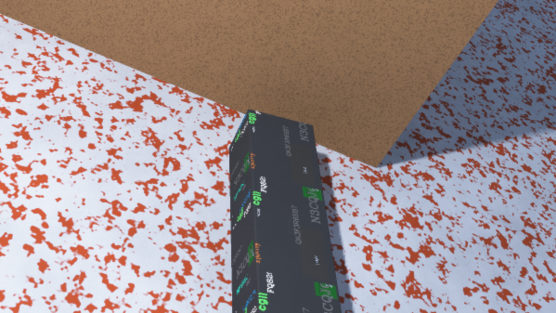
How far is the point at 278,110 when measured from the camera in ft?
1.62

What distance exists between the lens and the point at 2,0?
462 mm

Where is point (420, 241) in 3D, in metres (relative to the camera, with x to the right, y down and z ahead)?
(0.100, 0.060, 0.481)

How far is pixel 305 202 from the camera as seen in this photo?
40.3 centimetres

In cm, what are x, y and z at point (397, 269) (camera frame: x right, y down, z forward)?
(7.9, 7.5, 45.3)

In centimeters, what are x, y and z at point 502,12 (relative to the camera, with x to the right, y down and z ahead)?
(27.2, -17.5, 82.2)

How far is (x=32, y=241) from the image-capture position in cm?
35.7

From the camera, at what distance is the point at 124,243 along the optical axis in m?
0.38

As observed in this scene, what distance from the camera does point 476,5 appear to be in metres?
0.42

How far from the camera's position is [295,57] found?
1.514 ft

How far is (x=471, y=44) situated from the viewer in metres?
0.73

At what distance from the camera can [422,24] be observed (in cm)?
43.3
